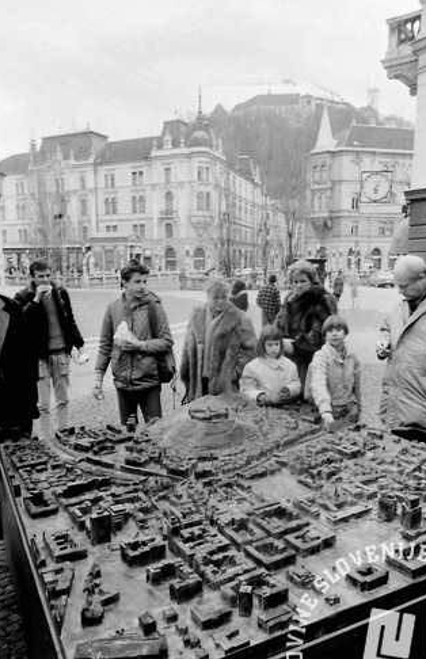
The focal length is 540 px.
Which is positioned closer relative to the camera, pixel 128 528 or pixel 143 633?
pixel 143 633

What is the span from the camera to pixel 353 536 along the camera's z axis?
6.40 ft

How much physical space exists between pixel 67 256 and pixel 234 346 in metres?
48.5

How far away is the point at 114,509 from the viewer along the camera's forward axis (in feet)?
6.87

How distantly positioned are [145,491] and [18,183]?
6212 cm

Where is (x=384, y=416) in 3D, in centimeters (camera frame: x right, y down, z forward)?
(114, 58, 352)

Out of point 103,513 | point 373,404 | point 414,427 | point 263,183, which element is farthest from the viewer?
point 263,183

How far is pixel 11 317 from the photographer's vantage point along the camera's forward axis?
353 centimetres

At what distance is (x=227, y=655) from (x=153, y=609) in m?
0.31

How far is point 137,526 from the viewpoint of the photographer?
2.01 meters

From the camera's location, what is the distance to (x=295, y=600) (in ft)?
5.09

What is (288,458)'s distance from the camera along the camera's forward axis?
268 centimetres

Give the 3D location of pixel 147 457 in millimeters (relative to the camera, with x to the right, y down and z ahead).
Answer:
(-329, 642, 2682)

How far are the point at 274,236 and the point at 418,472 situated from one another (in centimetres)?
5405

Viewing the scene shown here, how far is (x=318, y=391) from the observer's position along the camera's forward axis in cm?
348

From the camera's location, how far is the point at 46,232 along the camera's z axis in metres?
45.8

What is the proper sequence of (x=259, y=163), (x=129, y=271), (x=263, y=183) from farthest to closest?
(x=263, y=183) → (x=259, y=163) → (x=129, y=271)

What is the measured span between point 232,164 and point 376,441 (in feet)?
159

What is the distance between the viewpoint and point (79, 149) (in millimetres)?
58284

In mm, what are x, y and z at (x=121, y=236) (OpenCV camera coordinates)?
(-8888, -9000, 53450)

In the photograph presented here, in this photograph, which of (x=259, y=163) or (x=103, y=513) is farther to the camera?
(x=259, y=163)

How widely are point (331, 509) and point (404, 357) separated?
1455 millimetres

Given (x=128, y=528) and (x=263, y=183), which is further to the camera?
(x=263, y=183)
